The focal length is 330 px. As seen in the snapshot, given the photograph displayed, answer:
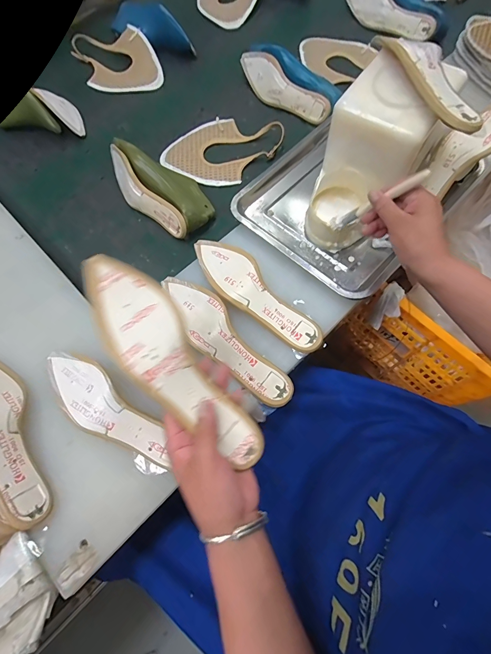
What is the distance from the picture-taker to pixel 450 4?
0.93 m

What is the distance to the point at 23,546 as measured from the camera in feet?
1.33

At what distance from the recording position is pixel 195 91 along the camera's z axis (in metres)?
0.82

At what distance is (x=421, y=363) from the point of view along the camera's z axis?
748 millimetres

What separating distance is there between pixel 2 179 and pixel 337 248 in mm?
719

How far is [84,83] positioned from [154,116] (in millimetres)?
233

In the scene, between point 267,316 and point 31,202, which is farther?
point 31,202

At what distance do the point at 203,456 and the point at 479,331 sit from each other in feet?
1.14

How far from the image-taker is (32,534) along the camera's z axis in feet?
1.35

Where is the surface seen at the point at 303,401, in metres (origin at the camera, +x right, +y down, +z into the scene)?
(0.091, 0.118, 0.525)

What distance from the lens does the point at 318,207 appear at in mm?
548

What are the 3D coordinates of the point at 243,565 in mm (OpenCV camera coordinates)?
(-2, 206, 285)

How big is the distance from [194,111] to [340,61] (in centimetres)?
39.7

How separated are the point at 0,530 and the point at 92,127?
816mm

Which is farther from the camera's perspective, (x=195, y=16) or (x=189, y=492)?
(x=195, y=16)

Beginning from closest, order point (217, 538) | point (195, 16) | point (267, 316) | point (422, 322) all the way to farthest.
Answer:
point (217, 538) → point (267, 316) → point (422, 322) → point (195, 16)

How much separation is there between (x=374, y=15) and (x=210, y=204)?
0.76 meters

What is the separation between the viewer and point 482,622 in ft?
0.60

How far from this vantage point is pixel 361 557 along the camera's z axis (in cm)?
30.5

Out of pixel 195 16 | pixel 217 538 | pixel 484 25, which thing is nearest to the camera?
pixel 217 538

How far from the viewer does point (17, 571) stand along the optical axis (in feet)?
1.30

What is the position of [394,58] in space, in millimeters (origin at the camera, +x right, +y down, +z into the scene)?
(201, -362, 446)

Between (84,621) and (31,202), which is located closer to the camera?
(31,202)
